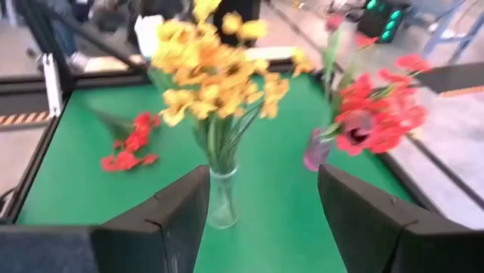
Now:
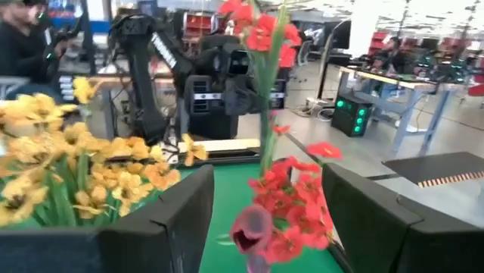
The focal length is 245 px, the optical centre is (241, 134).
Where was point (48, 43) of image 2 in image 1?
out of view
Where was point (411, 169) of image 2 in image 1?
[436, 79]
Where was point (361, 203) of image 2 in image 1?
on the gripper
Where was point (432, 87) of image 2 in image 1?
out of view
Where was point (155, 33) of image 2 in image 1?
out of view
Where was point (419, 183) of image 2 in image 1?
[441, 94]
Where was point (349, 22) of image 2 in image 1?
out of view
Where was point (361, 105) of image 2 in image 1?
[396, 6]
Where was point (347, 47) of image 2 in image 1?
out of view
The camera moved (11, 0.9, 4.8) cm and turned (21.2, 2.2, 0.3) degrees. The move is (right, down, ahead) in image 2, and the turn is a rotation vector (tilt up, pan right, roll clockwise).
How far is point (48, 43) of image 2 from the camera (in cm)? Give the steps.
In image 1: out of view, so can't triangulate
Estimated depth ≈ 169.4 cm
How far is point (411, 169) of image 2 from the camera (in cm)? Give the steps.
In image 1: (436, 79)
Lens distortion: small
Corrected for the turn = (436, 79) rotated by (-21.2, -2.2, -0.3) degrees = (419, 170)
Shift in x = 419 - 411 = 8 px, too small to triangulate
Estimated depth ≈ 256.0 cm
